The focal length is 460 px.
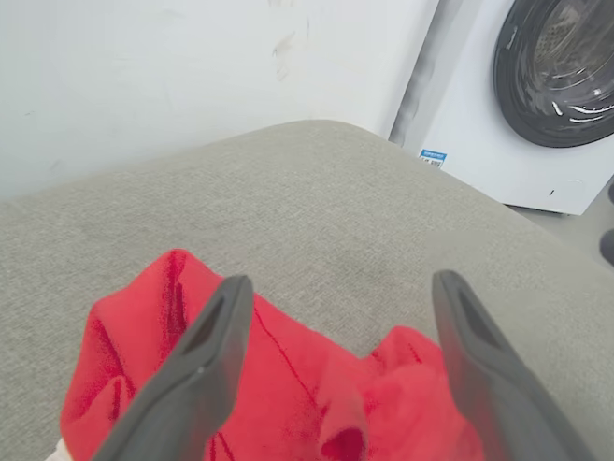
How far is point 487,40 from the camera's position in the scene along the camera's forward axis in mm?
1010

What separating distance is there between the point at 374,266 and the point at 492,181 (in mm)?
966

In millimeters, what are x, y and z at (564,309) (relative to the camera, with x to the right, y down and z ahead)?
(223, 68, 371)

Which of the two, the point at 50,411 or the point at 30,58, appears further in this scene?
the point at 30,58

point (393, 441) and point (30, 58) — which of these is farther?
point (30, 58)

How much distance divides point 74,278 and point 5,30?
0.281 m

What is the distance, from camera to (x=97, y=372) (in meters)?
0.184

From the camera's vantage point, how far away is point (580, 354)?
1.077 feet

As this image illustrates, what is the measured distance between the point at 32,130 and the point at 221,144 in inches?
7.41

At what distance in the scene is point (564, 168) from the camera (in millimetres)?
1167

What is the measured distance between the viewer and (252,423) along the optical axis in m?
0.169

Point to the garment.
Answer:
[321, 436]

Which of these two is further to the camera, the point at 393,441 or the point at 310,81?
the point at 310,81

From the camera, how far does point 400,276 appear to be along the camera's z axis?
1.135 feet

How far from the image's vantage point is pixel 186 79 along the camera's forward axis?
610mm

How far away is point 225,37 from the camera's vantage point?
625 millimetres

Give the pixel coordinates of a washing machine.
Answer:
(581, 54)

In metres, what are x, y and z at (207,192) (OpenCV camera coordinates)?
(-0.081, -0.031, 0.389)

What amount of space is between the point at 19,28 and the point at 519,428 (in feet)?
1.689
